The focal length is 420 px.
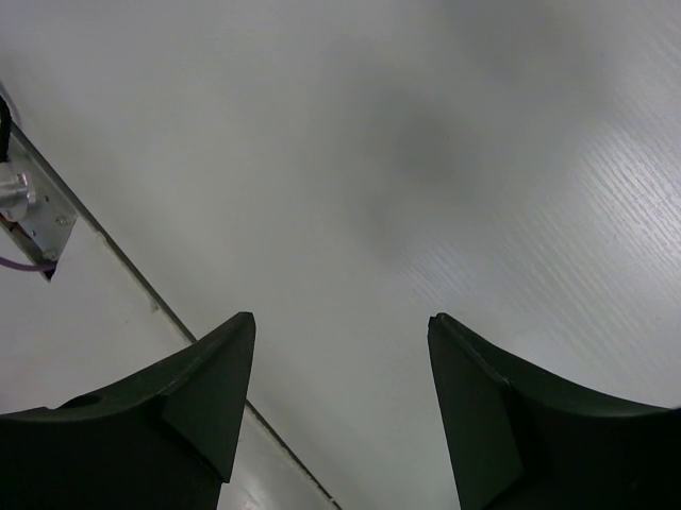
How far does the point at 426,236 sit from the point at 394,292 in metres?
0.051

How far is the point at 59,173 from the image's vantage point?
0.428 meters

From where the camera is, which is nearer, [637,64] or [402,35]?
[637,64]

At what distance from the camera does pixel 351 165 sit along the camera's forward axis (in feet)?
0.953

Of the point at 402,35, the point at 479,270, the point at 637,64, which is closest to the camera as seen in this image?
the point at 637,64

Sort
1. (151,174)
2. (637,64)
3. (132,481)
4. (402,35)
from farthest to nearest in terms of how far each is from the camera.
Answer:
(151,174) > (402,35) > (637,64) > (132,481)

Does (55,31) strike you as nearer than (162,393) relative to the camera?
No

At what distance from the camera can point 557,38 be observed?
0.715 feet

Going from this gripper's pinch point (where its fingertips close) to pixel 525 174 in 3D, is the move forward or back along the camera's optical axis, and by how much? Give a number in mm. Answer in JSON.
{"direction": "forward", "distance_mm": 98}

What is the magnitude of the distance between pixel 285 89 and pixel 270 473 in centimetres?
37.8

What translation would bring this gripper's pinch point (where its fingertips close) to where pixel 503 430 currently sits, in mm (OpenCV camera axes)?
(33, 11, -69)

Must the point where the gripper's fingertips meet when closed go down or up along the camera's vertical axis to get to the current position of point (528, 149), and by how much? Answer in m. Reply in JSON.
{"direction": "up", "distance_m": 0.086}

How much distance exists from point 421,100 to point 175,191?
0.230 meters

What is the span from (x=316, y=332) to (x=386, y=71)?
0.682ft

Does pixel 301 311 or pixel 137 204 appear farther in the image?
pixel 137 204

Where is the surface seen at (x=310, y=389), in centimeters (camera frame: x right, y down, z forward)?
(-3.4, 11.7, 38.0)

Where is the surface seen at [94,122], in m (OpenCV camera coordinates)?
(-0.234, -0.127, 0.382)

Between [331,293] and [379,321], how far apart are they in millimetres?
44

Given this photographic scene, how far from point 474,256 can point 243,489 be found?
386 millimetres

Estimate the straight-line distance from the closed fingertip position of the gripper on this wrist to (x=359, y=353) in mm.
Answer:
202

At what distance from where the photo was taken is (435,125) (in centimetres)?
25.8

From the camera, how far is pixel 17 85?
1.342 ft

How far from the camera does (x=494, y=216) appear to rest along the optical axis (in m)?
0.262

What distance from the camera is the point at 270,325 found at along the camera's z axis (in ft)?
1.224

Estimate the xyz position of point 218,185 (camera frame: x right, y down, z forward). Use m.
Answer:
(-0.107, -0.062, 0.345)

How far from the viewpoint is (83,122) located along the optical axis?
0.388 m

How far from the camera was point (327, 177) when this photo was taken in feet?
0.988
